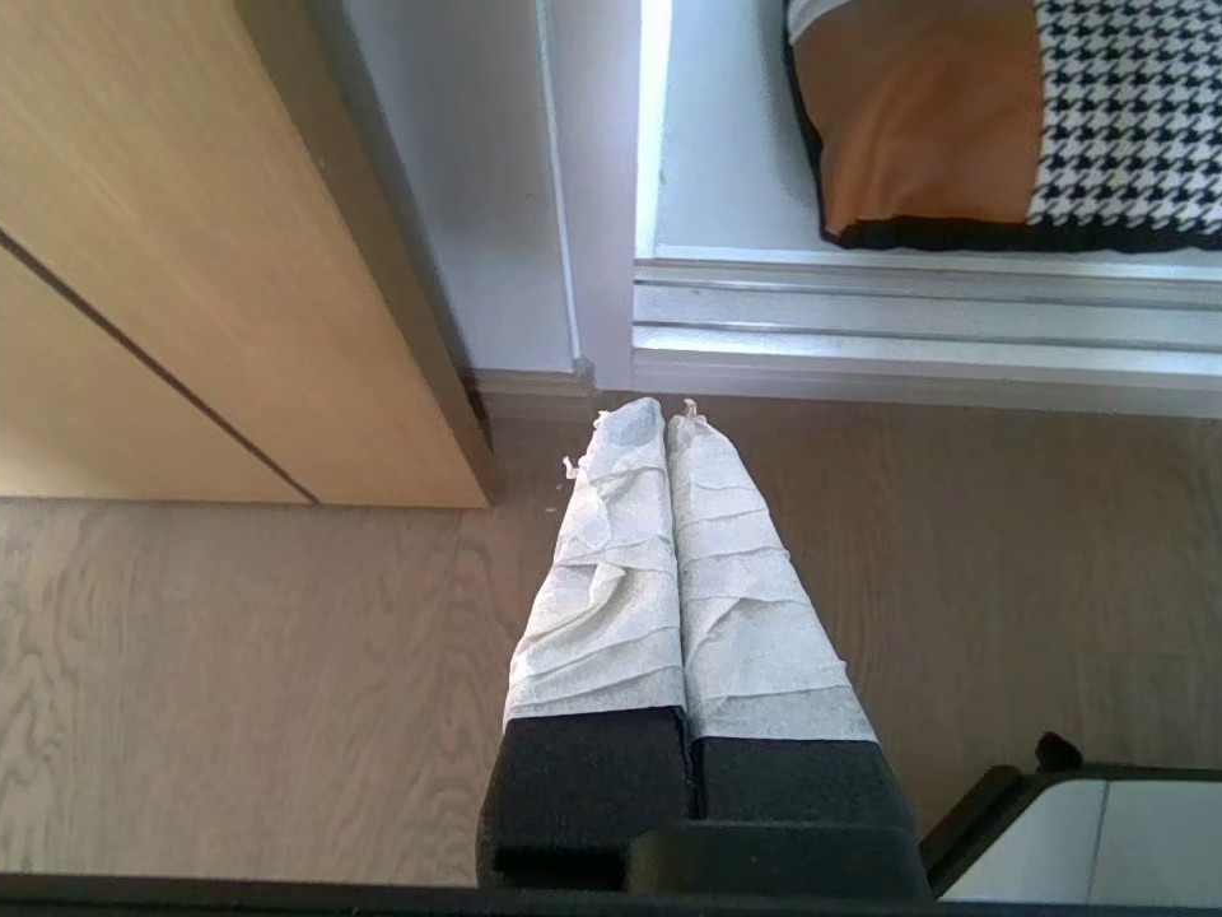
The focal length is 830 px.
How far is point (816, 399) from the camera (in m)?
0.791
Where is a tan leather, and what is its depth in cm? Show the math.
Location: (918, 68)
Edge pixels: (810, 119), (1041, 104)
Apparent size = √((1041 − 810)² + (119 − 104)²) = 231 px
True size ≈ 17.9 cm
Depth = focal length × true size / apparent size = 830 × 17.9 / 231 = 64.3 cm
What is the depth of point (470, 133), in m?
0.445
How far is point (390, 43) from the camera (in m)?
0.391
